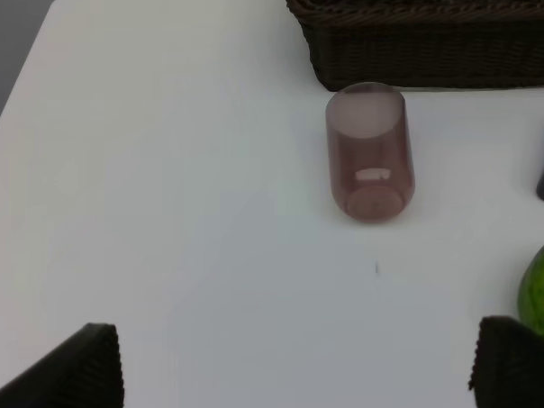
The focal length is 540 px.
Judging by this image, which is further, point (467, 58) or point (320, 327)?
point (467, 58)

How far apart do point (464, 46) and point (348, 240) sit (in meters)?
0.19

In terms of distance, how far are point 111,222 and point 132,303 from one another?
7.7cm

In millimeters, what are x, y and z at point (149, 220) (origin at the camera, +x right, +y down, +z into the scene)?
(-96, 13, 432)

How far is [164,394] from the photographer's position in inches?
13.70

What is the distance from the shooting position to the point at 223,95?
51.9cm

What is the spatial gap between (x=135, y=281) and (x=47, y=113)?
0.688 ft

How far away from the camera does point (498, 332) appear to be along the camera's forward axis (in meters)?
0.11

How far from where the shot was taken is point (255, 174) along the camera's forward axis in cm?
45.8

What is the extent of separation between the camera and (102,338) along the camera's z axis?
10.9 cm

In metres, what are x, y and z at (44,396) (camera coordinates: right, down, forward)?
(-0.036, 0.030, 0.087)

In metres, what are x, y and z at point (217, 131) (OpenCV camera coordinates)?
(-0.049, -0.065, 0.490)

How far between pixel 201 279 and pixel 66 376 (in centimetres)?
30.6

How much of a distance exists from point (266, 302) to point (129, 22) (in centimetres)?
36.8

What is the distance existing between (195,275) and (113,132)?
17.1 centimetres

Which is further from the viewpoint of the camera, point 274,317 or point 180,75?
point 180,75

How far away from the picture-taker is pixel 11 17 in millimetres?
728

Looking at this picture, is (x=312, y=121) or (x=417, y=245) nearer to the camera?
(x=417, y=245)

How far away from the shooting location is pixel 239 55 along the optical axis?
0.56 m

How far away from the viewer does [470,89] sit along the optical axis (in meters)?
0.51

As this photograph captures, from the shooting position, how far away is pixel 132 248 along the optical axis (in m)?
0.42
